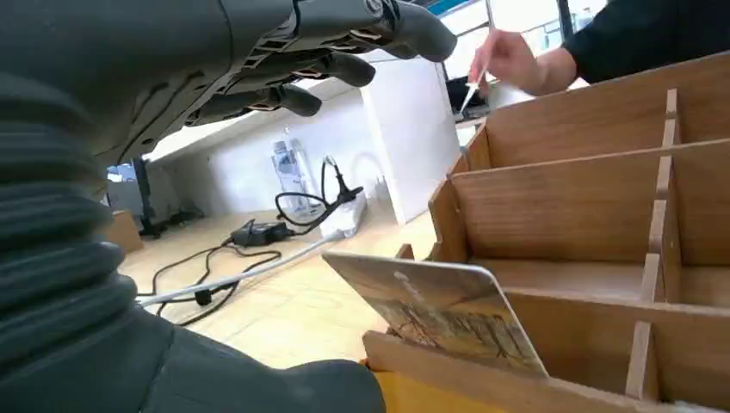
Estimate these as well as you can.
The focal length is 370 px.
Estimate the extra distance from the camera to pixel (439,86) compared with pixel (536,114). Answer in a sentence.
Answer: Pixel (439,86) is 0.368 m farther back.
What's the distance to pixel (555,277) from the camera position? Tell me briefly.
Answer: Close to 0.177 m.
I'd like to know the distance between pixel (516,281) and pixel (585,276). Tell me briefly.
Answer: Best guess: 0.031 m.
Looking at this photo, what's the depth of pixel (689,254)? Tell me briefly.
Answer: Around 0.150 m.
